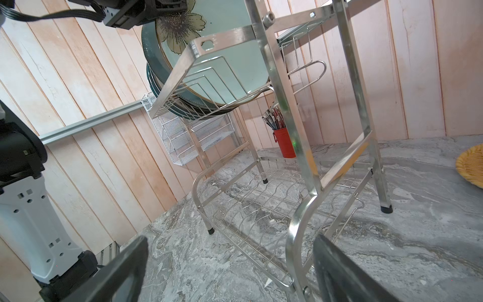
(1) To push the flower located at (178,26) toward the gripper, which side of it should your hand go on, left or right, as seen from the camera?
Solution: left
(2) If someone wants to set a spoon beside the flower located at (178,26) on the side opposite the gripper, which side, left or right, in the camera's view should they use?
Solution: left
